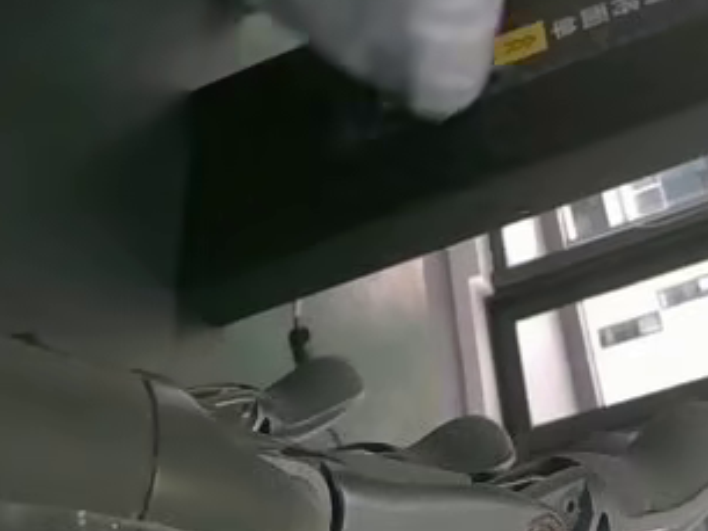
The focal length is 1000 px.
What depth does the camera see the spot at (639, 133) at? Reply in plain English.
The estimated depth of the spot at (639, 133) from the camera is 442 millimetres.
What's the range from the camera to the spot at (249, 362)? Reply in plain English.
From where the picture was taken, the spot at (249, 362) is about 573 millimetres away.
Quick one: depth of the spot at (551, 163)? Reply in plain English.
From the viewpoint of this photo, the spot at (551, 163) is 456 millimetres away.
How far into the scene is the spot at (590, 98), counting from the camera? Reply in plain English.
In this image, the depth of the spot at (590, 98) is roughly 457 millimetres.
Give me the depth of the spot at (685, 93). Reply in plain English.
The spot at (685, 93) is at a depth of 434 millimetres.
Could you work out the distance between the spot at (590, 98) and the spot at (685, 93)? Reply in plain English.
The spot at (590, 98) and the spot at (685, 93) sit about 45 millimetres from each other.
